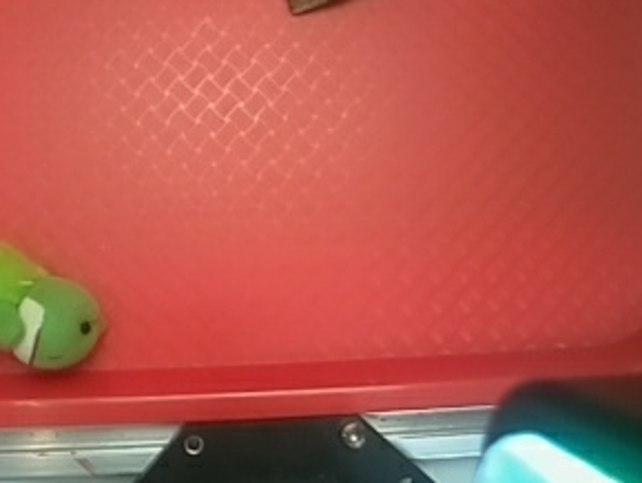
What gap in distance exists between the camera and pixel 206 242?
11.14 inches

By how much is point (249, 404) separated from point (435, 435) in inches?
2.99

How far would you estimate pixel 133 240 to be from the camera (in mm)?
279

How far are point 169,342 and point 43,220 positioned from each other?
6.8 centimetres

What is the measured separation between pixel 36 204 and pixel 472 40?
0.188 m

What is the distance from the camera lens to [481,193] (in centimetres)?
30.1

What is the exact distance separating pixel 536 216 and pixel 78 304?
0.182 m

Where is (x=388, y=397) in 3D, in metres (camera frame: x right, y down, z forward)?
(0.025, 0.057, 0.271)

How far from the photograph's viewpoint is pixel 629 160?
12.23 inches

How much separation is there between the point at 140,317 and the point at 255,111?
93mm

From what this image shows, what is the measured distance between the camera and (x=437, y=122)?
30.1cm

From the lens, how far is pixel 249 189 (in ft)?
0.942

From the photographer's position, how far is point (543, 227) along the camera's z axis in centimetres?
30.3

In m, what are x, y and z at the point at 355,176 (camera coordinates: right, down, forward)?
(0.014, -0.026, 0.294)

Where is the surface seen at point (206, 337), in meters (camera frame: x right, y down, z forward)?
(-0.043, 0.037, 0.280)

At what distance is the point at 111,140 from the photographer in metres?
0.280

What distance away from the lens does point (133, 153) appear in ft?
0.922

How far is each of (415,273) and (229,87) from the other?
10.4cm
